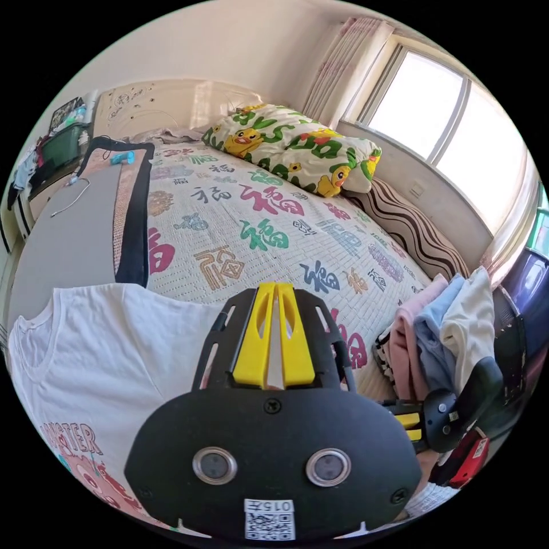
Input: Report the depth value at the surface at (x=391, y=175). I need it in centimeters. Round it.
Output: 97 centimeters
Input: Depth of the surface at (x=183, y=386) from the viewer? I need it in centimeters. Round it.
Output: 16 centimeters
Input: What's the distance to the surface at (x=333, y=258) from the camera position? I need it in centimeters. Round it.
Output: 42 centimeters
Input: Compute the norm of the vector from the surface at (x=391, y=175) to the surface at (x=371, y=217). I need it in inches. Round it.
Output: 23 inches
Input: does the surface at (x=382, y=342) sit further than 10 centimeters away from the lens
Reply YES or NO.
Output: YES
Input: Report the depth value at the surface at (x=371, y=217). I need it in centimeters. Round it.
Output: 89 centimeters
